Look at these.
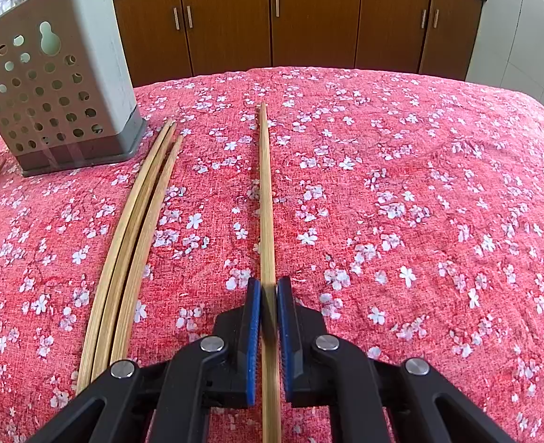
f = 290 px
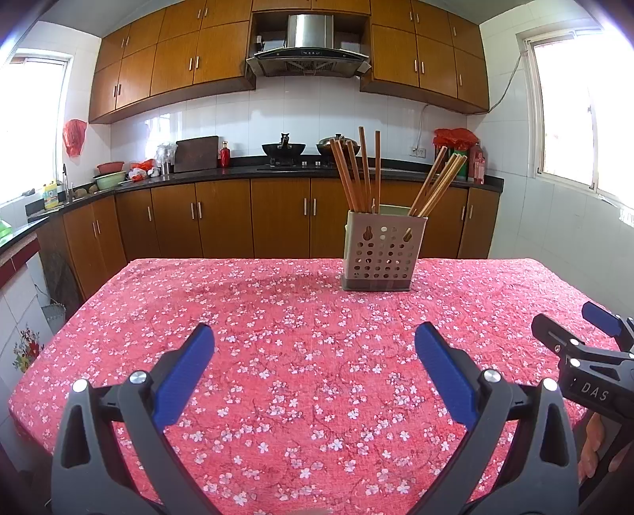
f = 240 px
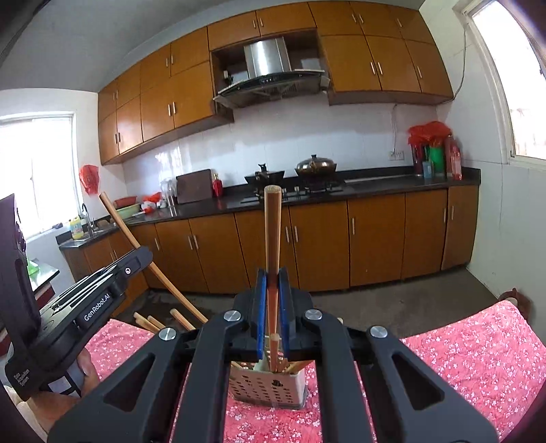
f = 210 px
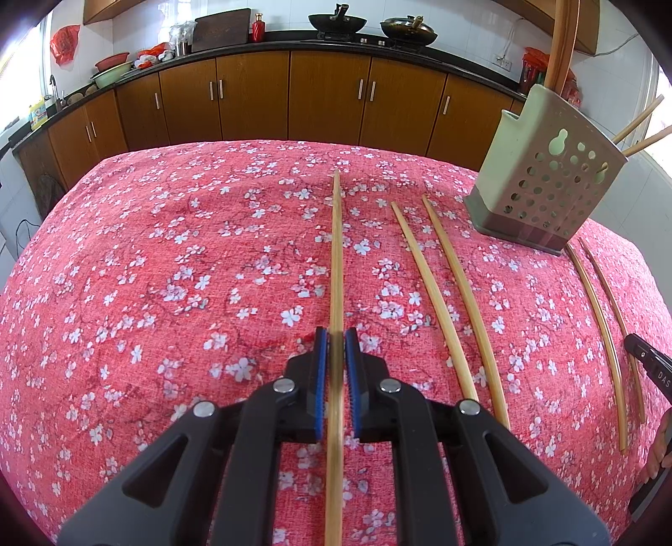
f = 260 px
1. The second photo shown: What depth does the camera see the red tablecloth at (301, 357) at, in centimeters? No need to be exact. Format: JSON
{"answer_cm": 28}
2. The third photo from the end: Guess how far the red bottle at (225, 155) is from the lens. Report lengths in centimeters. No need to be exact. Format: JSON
{"answer_cm": 180}
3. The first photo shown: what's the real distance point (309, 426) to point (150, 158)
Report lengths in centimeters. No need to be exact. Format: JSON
{"answer_cm": 19}
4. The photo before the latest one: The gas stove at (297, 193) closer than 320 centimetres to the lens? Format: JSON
{"answer": true}
